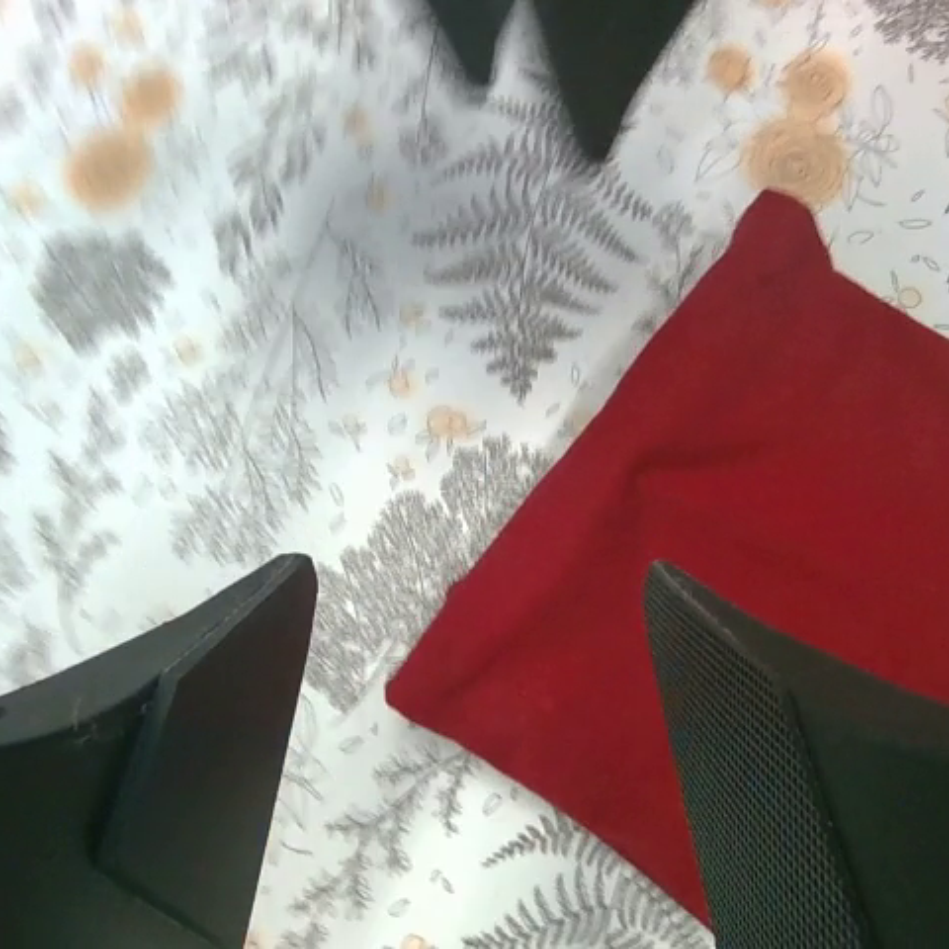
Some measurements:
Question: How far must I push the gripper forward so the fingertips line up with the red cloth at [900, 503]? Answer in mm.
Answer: 105 mm

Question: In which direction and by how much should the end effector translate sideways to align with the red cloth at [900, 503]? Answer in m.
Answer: 0.165 m right

